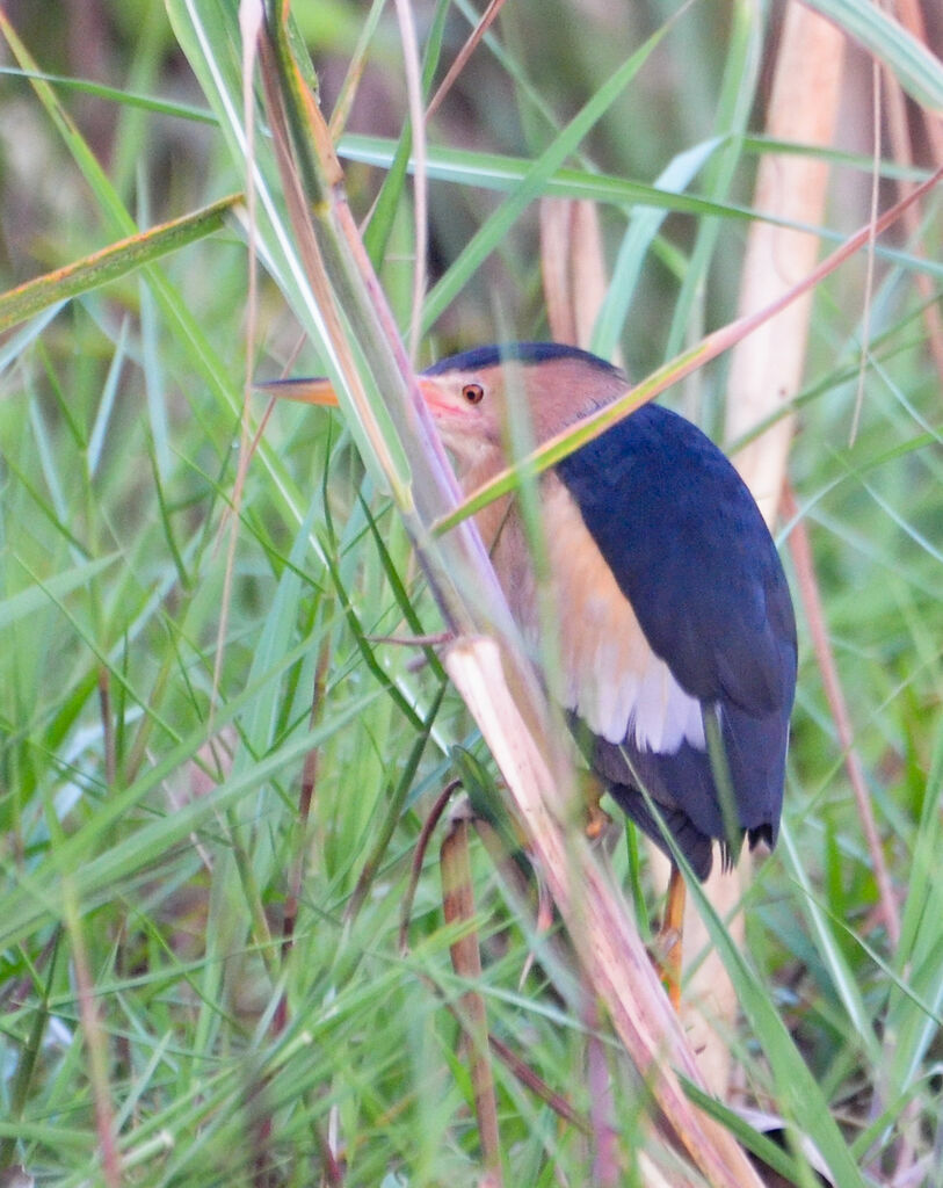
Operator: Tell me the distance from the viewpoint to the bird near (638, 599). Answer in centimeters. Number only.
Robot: 68.9
